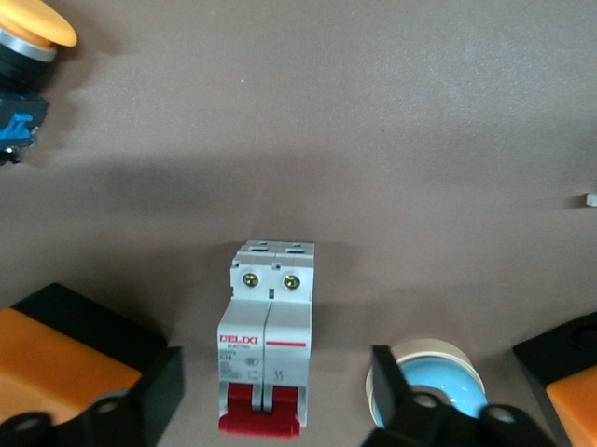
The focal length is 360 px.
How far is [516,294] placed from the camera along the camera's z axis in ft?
0.629

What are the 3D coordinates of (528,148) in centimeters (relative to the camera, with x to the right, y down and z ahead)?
(11.0, -3.7, 17.3)

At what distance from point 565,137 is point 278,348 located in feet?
0.543

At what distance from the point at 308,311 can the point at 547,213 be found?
13.2 cm

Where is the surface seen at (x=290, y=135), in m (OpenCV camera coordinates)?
(-0.005, -0.044, 0.178)

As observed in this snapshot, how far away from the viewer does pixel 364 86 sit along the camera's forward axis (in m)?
0.170

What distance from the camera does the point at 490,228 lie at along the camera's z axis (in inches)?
7.23

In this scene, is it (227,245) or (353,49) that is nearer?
(353,49)

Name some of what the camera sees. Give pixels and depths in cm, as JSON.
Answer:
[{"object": "circuit breaker", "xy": [269, 335], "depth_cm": 13.4}]

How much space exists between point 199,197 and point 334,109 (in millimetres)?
82

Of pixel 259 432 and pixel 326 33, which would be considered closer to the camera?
pixel 259 432

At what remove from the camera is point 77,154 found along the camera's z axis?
0.186 metres

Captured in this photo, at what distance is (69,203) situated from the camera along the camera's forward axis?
19.3cm

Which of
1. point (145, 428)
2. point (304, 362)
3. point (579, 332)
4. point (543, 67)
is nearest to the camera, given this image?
point (145, 428)

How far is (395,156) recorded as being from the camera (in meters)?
0.178

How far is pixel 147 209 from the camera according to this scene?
19.1cm

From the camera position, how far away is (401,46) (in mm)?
165

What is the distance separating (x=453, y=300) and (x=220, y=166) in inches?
5.62
